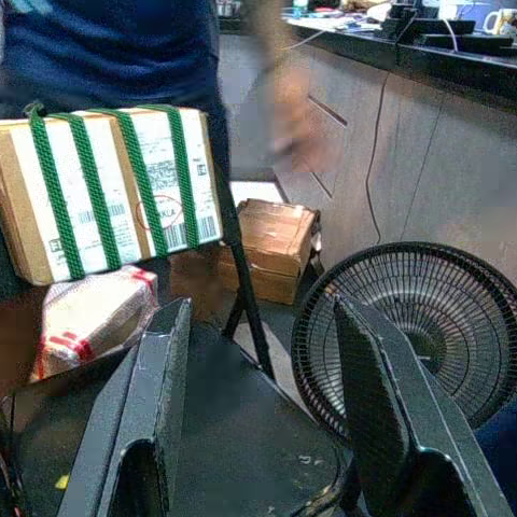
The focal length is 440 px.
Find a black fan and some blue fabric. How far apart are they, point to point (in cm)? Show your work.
Black fan: at (467, 323), depth: about 61.1 cm
Blue fabric: at (147, 51), depth: about 59.5 cm
Offset in the image plane: about 58.0 cm
Depth offset = 61.1 - 59.5 = 1.6 cm
Total distance = sqrt(offset in the image plane^2 + depth offset^2) = sqrt(58.0^2 + 1.6^2) = 58.0 cm
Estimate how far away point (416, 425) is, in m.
0.070
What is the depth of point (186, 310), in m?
0.103
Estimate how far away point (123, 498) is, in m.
0.066
